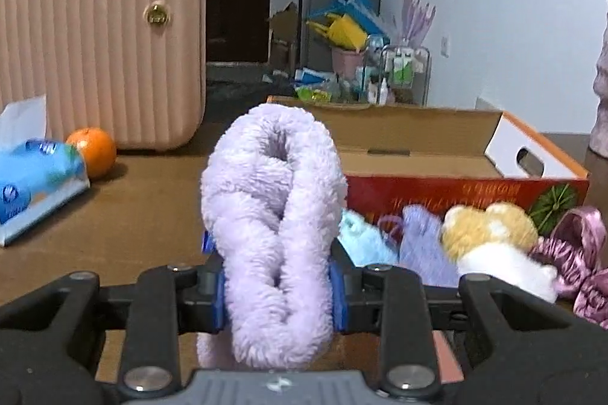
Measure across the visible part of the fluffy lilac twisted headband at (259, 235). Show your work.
True span ≈ 3.6 cm
Edges: (208, 234), (333, 238)
Span in the image = √((333 - 208)² + (238 - 234)²) = 125 px
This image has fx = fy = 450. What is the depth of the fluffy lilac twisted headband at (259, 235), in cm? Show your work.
Distance = focal length × true span / span in the image = 450 × 3.6 / 125 = 13.0 cm
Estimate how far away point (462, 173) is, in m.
0.548
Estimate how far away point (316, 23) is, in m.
2.882
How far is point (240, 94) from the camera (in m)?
1.383
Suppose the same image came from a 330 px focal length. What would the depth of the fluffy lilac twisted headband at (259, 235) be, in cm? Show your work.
Distance = focal length × true span / span in the image = 330 × 3.6 / 125 = 9.5 cm
